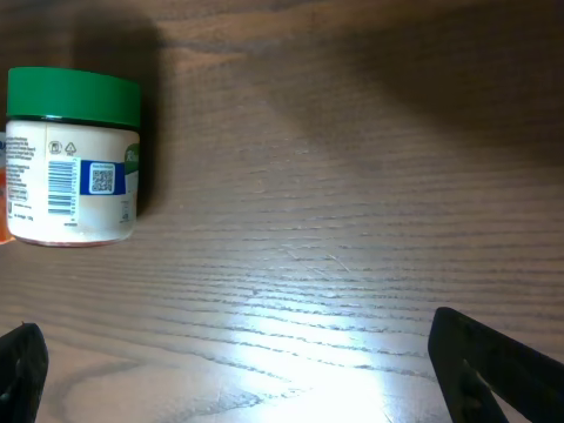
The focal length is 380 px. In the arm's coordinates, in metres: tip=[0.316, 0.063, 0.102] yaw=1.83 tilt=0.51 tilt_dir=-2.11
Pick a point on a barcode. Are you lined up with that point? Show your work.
Barcode: pixel (62, 169)
Spot straight below the gripper: (308, 261)
Error right in the image: about -0.103 m
Error up in the image: about 0.047 m
Image right, in the arm's axes = (cos(yaw), sin(yaw)) = (cos(1.83), sin(1.83)) = (-0.256, 0.967)
Image up, in the arm's axes = (-sin(yaw), cos(yaw)) = (-0.967, -0.256)
Move = error right * image right + error up * image up = -0.103 * (-0.256, 0.967) + 0.047 * (-0.967, -0.256) = (-0.019, -0.112) m
Goal = tip + move = (0.316, 0.063) + (-0.019, -0.112) = (0.297, -0.049) m
Length of the move = sqrt((-0.019)^2 + (-0.112)^2) = 0.114 m
Lined up (within 0.02 m)? 0.114 >= 0.02, so no
